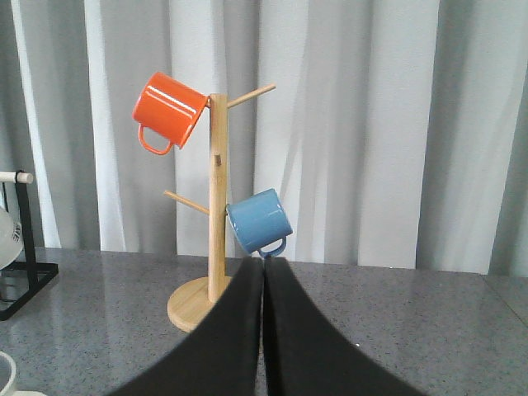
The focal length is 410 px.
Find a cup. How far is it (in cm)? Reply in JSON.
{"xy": [169, 107], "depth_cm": 45.6}
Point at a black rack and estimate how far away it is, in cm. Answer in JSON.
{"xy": [39, 272], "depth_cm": 62.6}
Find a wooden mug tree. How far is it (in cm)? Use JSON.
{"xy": [191, 301], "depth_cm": 56.1}
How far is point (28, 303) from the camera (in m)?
0.552
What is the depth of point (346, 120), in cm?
64.3
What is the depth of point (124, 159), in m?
0.667
